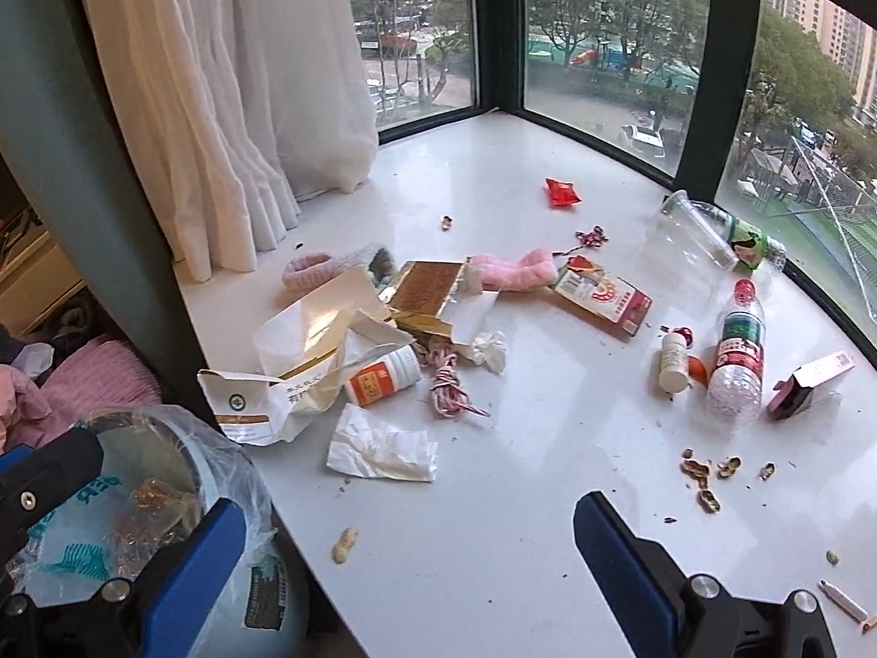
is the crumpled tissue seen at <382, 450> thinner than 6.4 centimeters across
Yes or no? Yes
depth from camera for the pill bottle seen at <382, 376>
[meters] Around 0.368 meters.
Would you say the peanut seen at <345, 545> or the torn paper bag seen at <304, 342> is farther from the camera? The torn paper bag lies farther out.
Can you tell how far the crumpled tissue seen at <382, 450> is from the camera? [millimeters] Roughly 348 millimeters from the viewpoint.
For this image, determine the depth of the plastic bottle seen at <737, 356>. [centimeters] Close to 31.5 centimeters.
